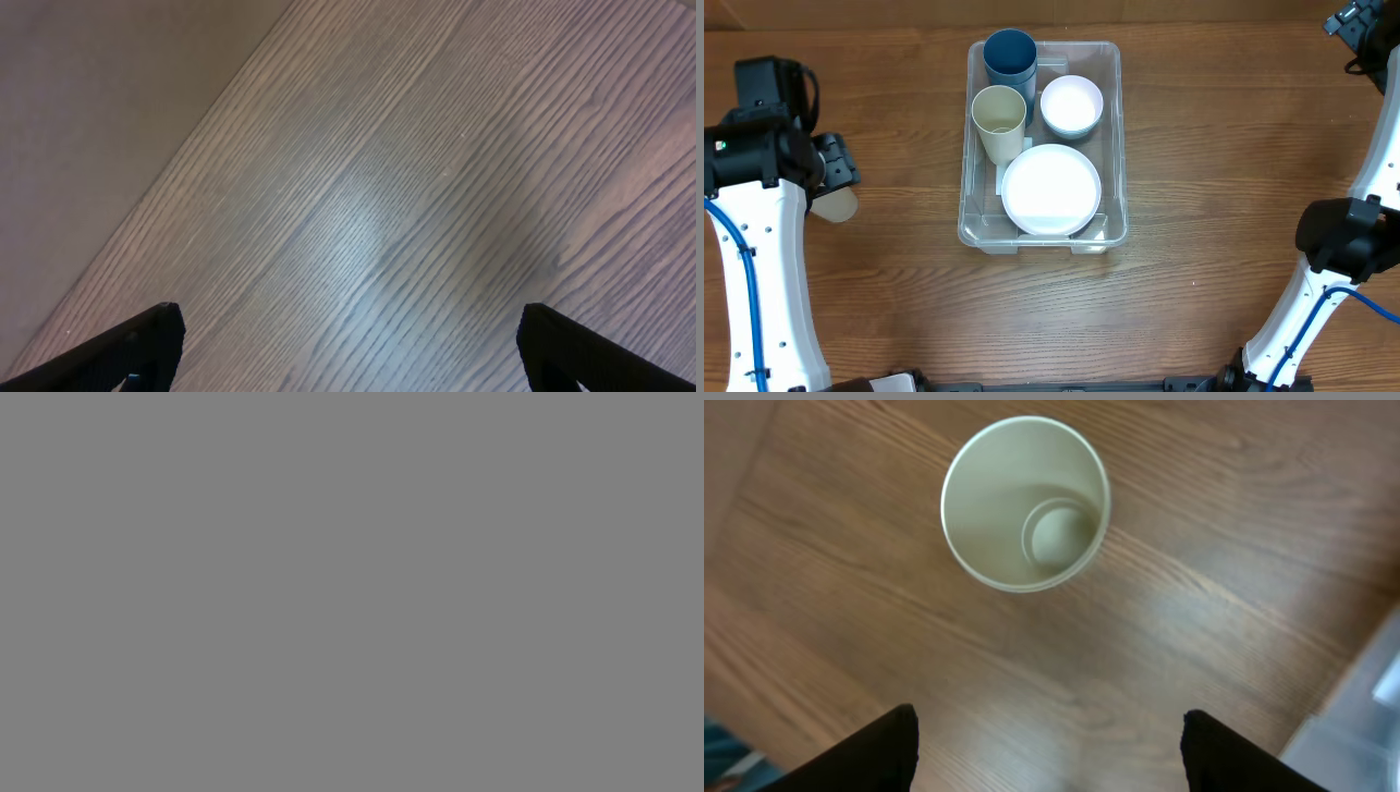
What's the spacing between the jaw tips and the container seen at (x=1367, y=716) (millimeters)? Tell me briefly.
Straight-line range from the fingertips to the container seen at (x=1367, y=716): 349 mm.
